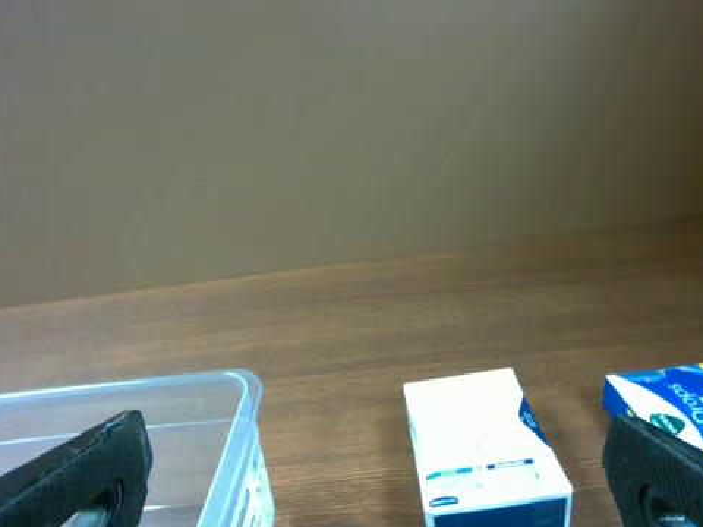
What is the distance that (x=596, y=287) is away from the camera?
48.6cm

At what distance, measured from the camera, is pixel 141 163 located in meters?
0.565

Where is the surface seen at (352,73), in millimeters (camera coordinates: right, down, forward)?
(2, -207, 519)

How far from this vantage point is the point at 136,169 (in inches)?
22.37

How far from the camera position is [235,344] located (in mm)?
496

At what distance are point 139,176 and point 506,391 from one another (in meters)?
0.474

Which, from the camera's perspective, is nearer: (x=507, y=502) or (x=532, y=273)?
(x=507, y=502)

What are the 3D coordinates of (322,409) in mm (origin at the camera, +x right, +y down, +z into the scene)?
(-22, 118, 387)

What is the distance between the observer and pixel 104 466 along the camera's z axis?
8.2 centimetres

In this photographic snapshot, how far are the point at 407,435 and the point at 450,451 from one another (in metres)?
0.074

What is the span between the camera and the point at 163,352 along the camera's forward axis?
50.2 centimetres

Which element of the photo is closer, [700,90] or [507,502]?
[507,502]

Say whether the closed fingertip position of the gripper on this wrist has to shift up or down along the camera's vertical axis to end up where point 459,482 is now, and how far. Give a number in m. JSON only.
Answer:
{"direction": "down", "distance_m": 0.086}

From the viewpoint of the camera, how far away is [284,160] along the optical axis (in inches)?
22.16

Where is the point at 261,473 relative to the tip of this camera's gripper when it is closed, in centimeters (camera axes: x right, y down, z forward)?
(-5.8, 8.5, 18.1)

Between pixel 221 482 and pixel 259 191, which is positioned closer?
pixel 221 482

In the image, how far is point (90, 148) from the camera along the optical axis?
557mm

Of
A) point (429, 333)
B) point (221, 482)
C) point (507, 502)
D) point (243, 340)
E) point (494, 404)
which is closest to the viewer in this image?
point (221, 482)

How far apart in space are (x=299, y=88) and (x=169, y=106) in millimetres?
144

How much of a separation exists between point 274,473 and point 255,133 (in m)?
0.368

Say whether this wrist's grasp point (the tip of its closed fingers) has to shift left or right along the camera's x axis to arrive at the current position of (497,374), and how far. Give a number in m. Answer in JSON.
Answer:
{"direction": "right", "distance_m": 0.096}

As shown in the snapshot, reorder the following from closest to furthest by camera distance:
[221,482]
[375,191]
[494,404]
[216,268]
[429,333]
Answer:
[221,482] < [494,404] < [429,333] < [375,191] < [216,268]

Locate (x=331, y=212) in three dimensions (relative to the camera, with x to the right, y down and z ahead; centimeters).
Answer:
(-2.3, -6.2, 59.2)

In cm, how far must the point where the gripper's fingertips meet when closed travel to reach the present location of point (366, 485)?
24.3

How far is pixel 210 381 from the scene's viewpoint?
0.273 metres

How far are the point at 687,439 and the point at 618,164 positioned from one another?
0.401 meters

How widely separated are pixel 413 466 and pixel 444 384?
0.192 ft
